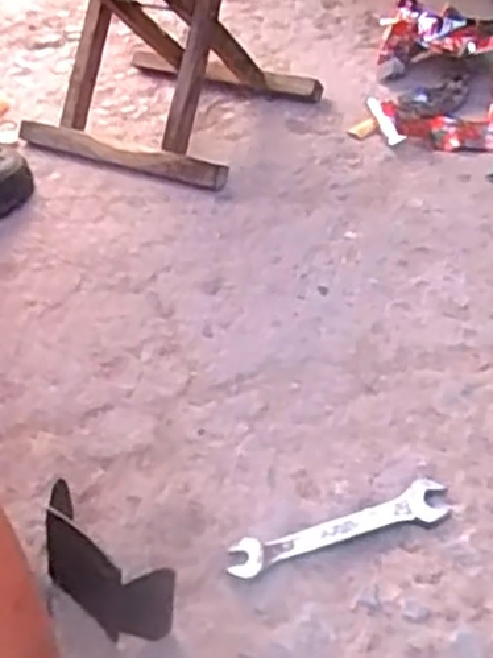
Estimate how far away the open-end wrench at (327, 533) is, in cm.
58.9
